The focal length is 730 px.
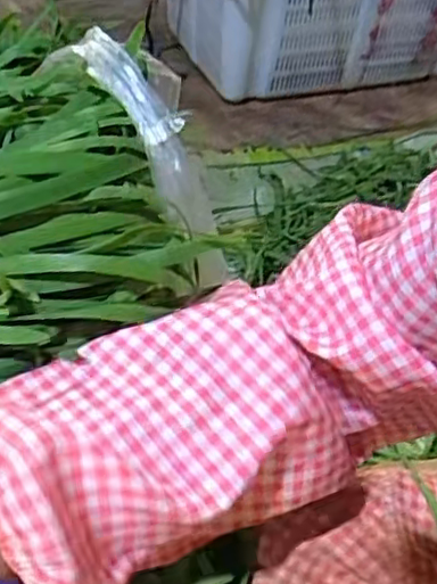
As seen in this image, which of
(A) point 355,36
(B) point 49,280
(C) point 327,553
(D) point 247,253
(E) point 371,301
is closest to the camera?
(E) point 371,301

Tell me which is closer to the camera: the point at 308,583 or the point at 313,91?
the point at 308,583

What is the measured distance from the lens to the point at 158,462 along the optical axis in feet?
0.993

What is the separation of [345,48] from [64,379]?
156.5cm

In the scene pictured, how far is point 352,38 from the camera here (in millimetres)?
1714

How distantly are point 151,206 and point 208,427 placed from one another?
0.455ft

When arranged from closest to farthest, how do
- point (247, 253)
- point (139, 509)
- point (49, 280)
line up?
point (139, 509), point (49, 280), point (247, 253)

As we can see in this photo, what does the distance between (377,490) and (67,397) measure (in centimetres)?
20.8

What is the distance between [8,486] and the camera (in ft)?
0.848

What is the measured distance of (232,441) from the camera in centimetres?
30.7

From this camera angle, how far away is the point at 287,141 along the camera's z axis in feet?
5.253

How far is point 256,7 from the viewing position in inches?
62.26

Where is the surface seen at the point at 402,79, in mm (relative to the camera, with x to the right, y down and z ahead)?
(449, -519, 1841)

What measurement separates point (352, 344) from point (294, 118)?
4.700ft

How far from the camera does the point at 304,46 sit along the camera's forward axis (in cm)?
167.9

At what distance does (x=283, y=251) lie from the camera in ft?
3.912

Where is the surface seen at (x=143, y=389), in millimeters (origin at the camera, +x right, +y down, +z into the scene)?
(-33, 43, 319)

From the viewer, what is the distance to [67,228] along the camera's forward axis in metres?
0.369

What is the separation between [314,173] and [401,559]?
1.132m

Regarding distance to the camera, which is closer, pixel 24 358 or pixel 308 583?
pixel 24 358

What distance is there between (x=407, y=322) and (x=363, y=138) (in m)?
1.356

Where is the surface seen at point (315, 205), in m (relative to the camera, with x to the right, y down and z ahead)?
(0.171, -0.152, 1.311)

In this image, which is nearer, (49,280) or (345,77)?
(49,280)
